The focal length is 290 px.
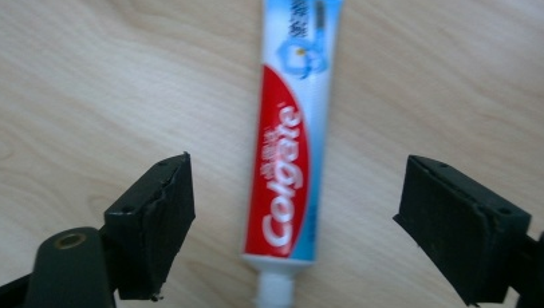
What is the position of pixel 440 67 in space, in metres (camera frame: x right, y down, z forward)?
(0.120, -0.061, 0.206)

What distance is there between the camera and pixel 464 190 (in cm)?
7.4

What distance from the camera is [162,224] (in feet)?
0.245

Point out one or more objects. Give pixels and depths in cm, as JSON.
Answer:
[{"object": "desk", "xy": [74, 78], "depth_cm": 18.1}, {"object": "toothpaste tube", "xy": [287, 158], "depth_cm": 15.0}]

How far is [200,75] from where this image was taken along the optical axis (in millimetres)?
189

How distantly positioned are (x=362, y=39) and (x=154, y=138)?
0.512ft

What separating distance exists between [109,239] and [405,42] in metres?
0.218

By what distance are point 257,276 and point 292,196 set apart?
0.055 meters

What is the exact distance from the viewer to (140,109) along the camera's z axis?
0.180 meters

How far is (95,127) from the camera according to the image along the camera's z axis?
0.175m

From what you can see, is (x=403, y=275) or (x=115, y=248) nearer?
(x=115, y=248)

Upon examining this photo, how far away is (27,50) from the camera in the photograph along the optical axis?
0.601 ft

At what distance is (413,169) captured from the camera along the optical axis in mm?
92

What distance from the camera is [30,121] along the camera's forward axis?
173 millimetres

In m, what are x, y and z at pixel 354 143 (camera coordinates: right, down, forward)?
(0.053, -0.006, 0.188)

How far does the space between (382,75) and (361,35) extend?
33 mm

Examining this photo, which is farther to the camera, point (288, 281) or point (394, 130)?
point (394, 130)

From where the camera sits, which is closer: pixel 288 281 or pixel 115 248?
pixel 115 248
